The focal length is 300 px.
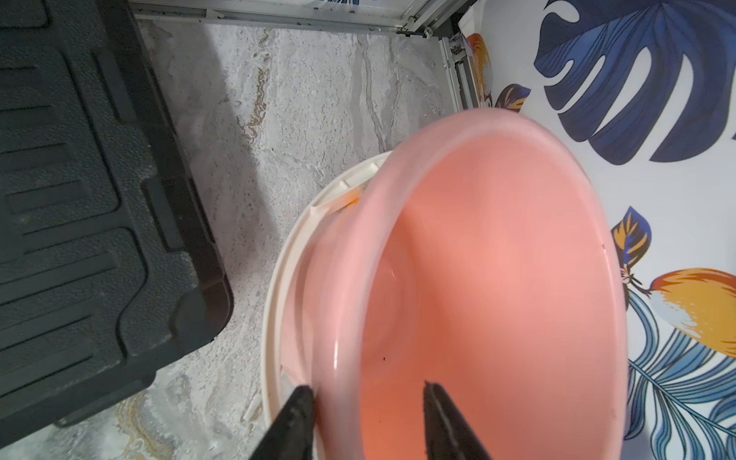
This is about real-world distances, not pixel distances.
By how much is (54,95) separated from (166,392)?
0.586 feet

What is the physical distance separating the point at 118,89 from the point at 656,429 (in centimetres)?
52.9

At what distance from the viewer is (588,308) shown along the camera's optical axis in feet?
0.51

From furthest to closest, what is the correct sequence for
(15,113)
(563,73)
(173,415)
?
1. (563,73)
2. (173,415)
3. (15,113)

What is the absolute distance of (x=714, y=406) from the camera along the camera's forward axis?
274 mm

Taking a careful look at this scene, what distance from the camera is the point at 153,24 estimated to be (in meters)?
0.23

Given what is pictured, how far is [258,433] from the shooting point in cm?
23.7

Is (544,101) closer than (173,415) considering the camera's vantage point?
No

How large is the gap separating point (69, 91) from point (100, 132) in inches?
0.81

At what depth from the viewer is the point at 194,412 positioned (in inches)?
8.62

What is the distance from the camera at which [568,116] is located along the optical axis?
338 millimetres

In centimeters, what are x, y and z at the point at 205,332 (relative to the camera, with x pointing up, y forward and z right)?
(-5.3, 16.8, -8.9)

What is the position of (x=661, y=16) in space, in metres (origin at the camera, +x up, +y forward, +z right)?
(0.173, 0.260, 0.255)

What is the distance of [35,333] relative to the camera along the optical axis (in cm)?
13.3

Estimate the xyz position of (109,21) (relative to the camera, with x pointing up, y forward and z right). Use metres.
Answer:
(0.099, 0.156, -0.131)

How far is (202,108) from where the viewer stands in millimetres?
237

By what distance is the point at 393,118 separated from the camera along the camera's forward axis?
332mm

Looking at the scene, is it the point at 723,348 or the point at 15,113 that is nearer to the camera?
the point at 15,113

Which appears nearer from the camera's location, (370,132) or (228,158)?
(228,158)

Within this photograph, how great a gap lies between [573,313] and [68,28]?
0.28 m

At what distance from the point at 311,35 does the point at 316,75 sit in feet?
0.12

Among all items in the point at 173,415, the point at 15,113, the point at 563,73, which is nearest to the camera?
the point at 15,113

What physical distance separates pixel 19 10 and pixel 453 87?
14.92 inches
